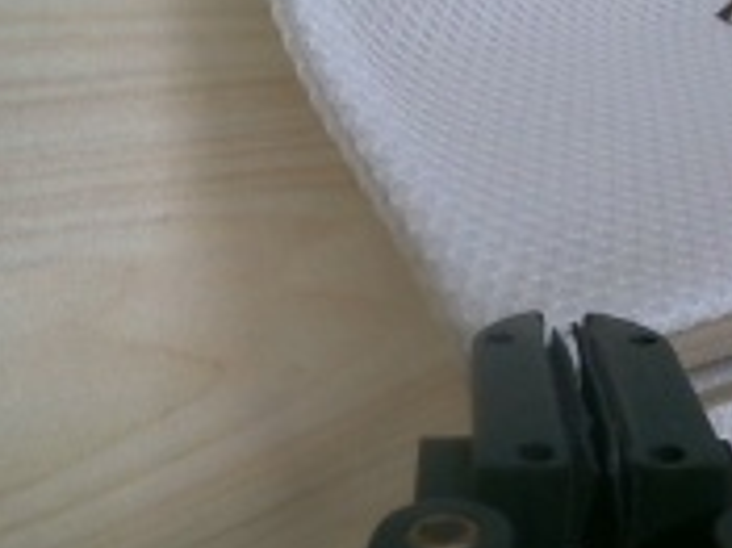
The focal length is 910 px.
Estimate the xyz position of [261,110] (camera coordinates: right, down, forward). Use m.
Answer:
(-0.020, -0.032, 0.188)

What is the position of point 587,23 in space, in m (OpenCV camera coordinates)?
(0.049, -0.055, 0.199)

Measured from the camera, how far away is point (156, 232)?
0.175m

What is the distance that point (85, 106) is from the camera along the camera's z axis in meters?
0.173

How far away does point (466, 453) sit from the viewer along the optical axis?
8.8cm

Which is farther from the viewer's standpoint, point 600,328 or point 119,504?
point 119,504

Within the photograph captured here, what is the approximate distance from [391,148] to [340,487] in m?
0.069

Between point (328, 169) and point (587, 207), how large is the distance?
2.18 inches

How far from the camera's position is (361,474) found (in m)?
0.185

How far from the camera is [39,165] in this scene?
168mm

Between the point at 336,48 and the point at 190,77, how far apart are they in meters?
0.031

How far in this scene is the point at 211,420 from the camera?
17.4cm

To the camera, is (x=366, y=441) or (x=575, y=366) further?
(x=366, y=441)

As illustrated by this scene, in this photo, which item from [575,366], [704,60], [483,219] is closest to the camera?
[575,366]

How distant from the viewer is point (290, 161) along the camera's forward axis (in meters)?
0.189

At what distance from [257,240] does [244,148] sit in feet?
0.060

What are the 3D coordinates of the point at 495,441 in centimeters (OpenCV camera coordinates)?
(1.2, 1.5, 8.2)

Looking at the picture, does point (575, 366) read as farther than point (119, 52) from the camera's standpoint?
No

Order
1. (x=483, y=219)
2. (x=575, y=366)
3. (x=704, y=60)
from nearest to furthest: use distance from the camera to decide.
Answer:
1. (x=575, y=366)
2. (x=483, y=219)
3. (x=704, y=60)

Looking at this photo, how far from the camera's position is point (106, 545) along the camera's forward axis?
16.2 cm

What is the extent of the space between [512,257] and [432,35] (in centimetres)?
5.3

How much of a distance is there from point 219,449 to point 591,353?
3.70 inches

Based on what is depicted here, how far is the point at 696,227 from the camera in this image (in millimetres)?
171
